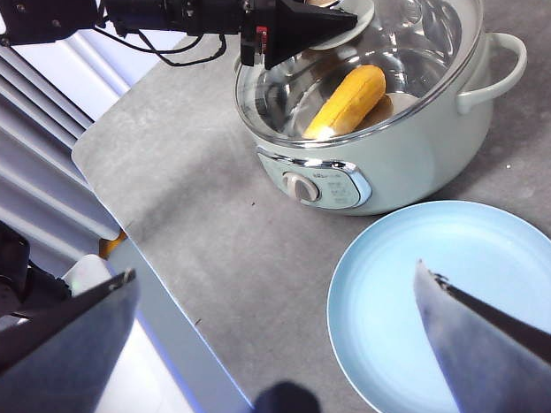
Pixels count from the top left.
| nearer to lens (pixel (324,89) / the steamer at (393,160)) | The steamer at (393,160). |
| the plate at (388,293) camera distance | 0.376 m. |
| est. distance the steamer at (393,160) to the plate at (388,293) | 0.126 m. |
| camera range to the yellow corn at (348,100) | 0.420 m. |
